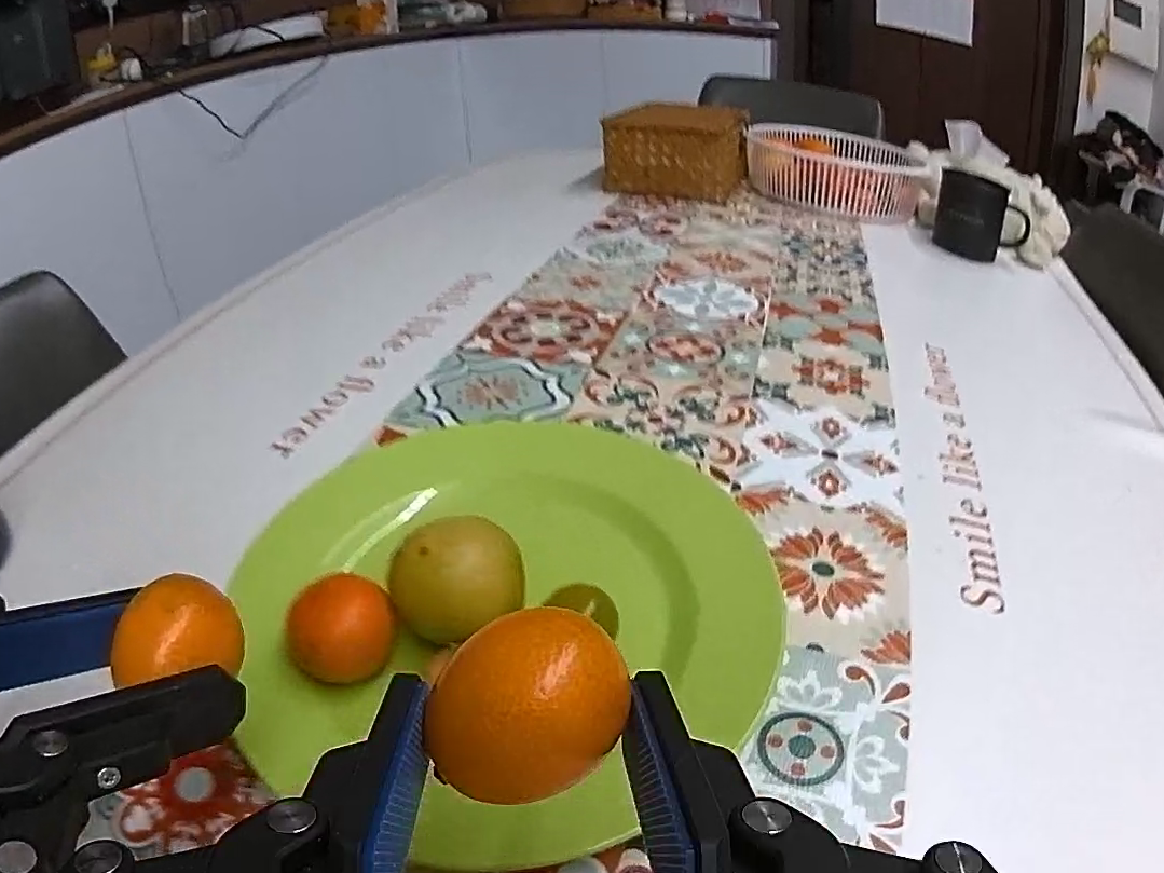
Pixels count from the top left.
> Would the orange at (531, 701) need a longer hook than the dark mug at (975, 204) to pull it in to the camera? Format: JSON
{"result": "no"}
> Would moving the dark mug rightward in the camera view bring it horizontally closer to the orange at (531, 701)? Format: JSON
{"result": "no"}
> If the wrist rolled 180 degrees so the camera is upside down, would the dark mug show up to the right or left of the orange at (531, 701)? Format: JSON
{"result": "left"}
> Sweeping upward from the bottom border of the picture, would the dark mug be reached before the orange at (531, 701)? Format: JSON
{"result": "no"}
